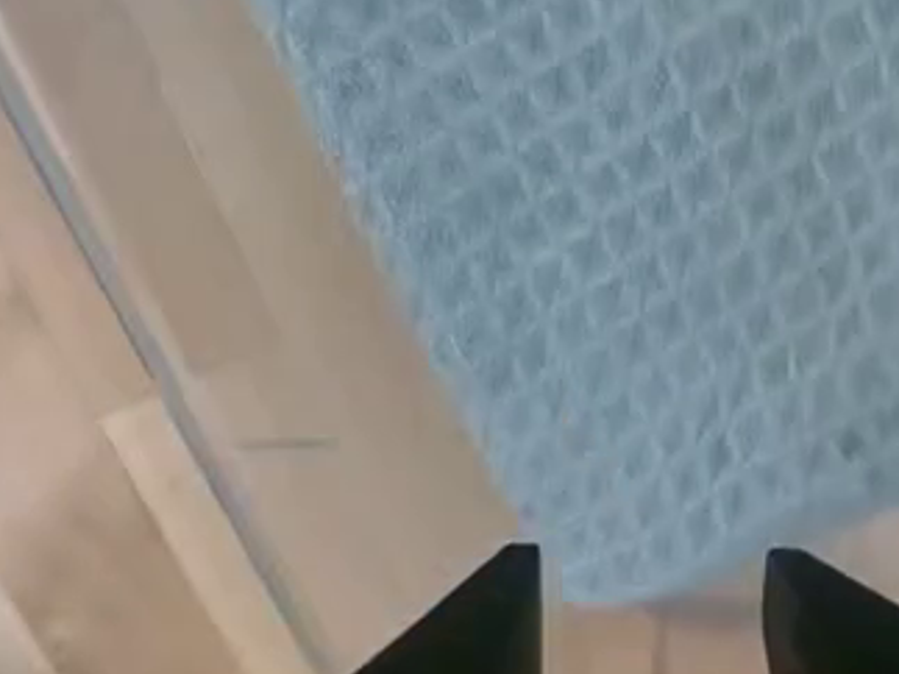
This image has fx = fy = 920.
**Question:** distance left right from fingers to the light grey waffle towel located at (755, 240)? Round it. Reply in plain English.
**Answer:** Compared with the fingertips, the light grey waffle towel located at (755, 240) sits off to the side by 2 centimeters to the right.

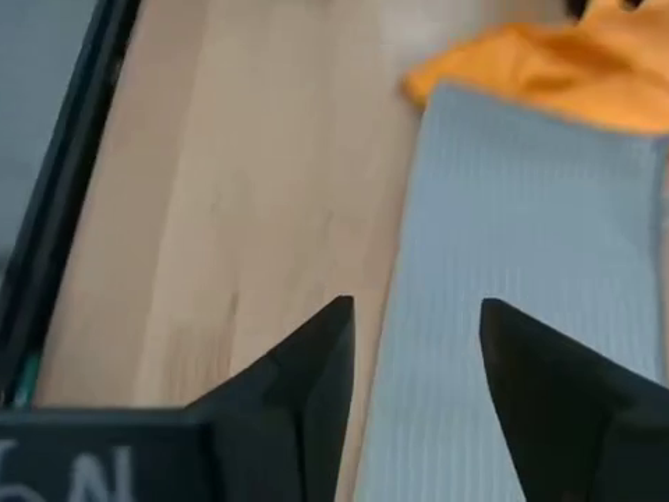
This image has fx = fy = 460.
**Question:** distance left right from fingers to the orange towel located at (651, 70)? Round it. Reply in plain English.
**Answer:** Compared with the fingertips, the orange towel located at (651, 70) sits off to the side by 21 centimeters to the right.

